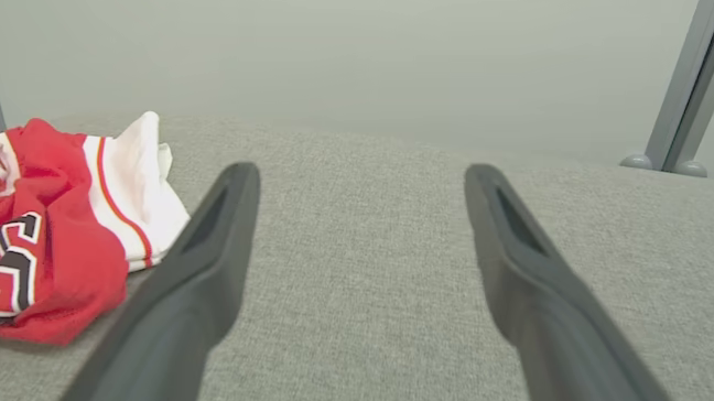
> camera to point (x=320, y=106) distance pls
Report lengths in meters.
0.726 m.
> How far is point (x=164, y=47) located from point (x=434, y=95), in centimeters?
36.9 cm.
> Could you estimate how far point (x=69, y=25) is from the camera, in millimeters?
731 mm.
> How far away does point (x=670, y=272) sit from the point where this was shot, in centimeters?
28.8 cm.
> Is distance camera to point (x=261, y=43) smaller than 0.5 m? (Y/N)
N.
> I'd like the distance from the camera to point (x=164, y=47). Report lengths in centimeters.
72.2 cm.
